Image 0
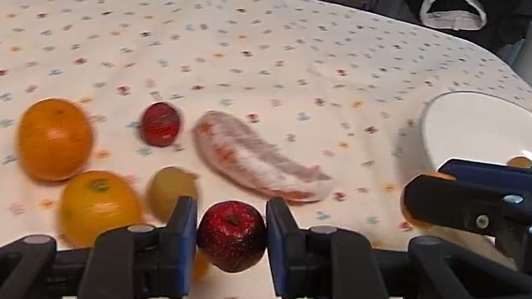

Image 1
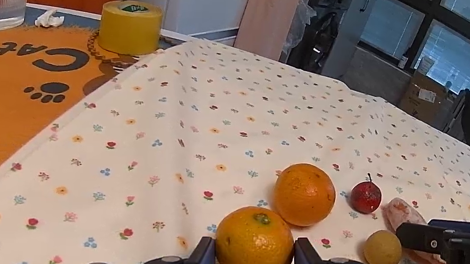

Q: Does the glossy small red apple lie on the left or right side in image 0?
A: left
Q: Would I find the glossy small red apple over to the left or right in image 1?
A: right
